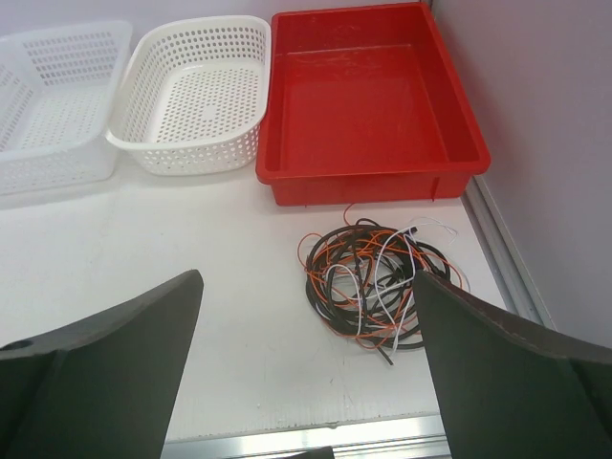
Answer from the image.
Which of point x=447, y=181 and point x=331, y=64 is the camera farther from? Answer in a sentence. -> The farther one is point x=331, y=64.
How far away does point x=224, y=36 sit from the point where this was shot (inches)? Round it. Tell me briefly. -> Estimated at 28 inches.
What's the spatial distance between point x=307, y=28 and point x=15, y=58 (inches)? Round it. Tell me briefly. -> About 22 inches apart.
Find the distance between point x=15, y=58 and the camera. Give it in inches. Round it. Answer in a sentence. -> It's about 27 inches away.
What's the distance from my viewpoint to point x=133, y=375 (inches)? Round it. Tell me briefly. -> Around 4 inches.
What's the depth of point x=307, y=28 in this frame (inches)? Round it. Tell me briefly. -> 29 inches, roughly.
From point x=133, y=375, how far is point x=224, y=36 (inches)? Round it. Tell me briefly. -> Somewhere around 30 inches.
